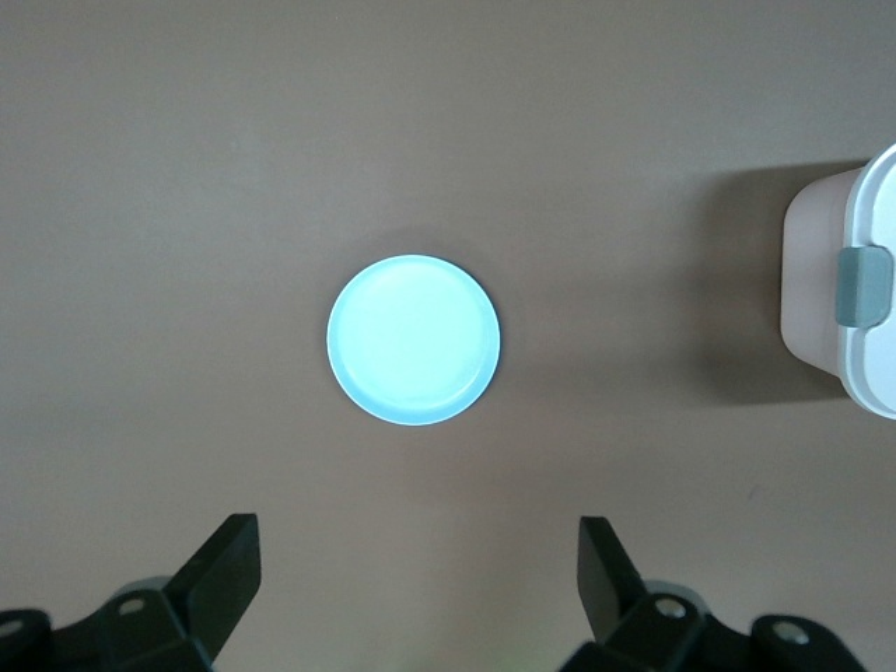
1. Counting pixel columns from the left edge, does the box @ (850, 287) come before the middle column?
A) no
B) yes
A)
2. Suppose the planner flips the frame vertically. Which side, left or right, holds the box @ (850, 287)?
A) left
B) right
B)
